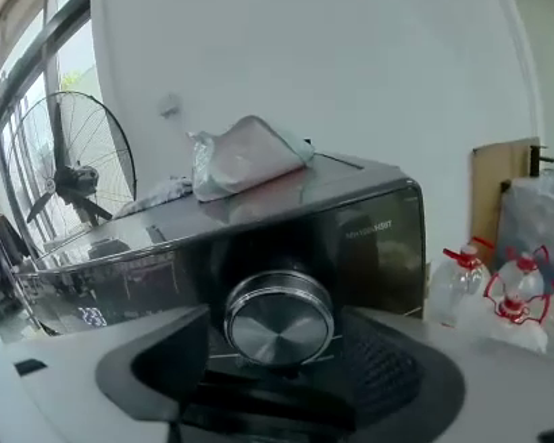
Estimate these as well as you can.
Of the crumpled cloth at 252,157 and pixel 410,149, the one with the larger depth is pixel 410,149.
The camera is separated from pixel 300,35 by 75cm.
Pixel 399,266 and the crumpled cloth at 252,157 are 20cm apart.
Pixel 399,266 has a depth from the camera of 11cm.
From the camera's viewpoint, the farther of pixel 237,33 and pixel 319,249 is pixel 237,33.
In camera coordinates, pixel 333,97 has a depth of 86cm.
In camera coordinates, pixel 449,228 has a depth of 105cm.
